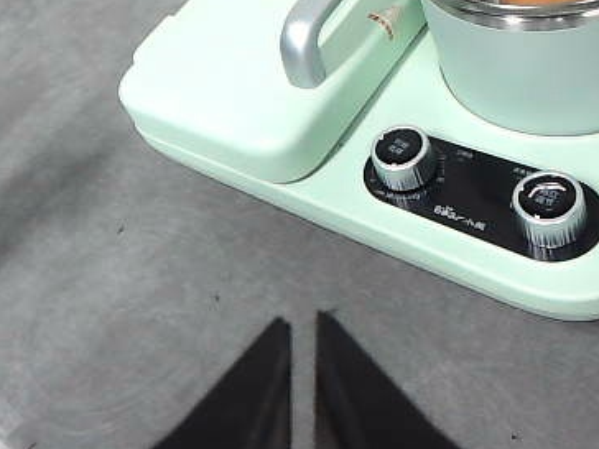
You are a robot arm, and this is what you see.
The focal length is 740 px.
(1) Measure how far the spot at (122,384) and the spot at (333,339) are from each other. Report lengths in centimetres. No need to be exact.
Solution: 39 centimeters.
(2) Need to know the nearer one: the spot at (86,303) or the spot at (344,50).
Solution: The spot at (344,50).
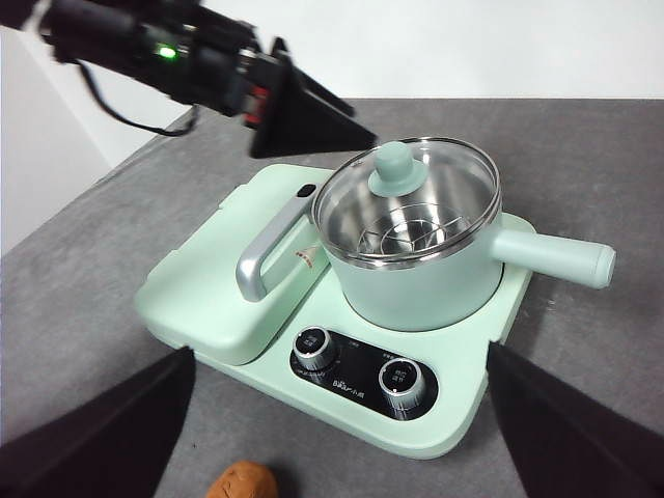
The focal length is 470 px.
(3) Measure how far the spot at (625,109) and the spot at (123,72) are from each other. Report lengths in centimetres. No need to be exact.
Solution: 62 centimeters.
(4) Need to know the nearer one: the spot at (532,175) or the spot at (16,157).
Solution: The spot at (532,175).
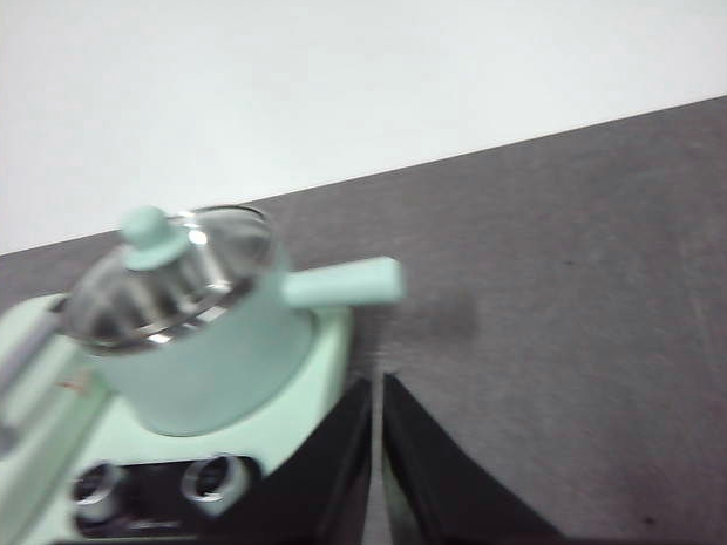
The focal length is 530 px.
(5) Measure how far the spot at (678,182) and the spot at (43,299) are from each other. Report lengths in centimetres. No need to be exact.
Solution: 66 centimeters.
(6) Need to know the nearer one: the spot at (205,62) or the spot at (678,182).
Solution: The spot at (678,182).
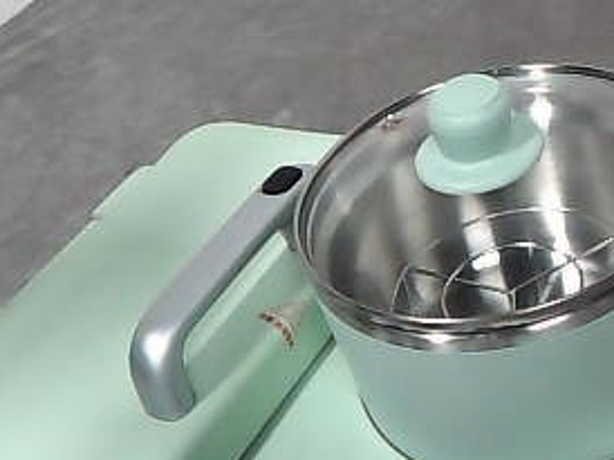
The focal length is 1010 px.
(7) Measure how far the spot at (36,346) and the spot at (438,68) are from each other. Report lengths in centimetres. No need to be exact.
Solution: 39 centimeters.
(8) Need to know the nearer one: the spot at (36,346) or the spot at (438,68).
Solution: The spot at (36,346).
